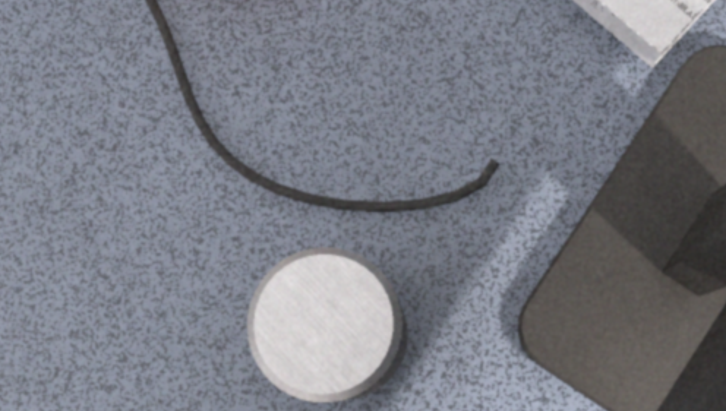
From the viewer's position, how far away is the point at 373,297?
478 mm

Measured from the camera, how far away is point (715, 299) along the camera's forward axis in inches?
22.22

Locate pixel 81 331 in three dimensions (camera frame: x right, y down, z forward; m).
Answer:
(-0.164, 0.074, 0.597)

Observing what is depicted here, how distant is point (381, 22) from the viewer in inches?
24.31

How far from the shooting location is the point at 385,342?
474 millimetres

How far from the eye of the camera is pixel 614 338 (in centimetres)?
56.4

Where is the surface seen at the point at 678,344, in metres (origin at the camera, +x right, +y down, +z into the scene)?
(0.178, 0.078, 0.561)

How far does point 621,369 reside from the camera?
22.09 inches

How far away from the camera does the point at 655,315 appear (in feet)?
1.85

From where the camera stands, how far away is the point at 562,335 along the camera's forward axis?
0.57 metres

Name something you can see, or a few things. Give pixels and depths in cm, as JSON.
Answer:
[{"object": "can", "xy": [327, 326], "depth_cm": 47.7}]
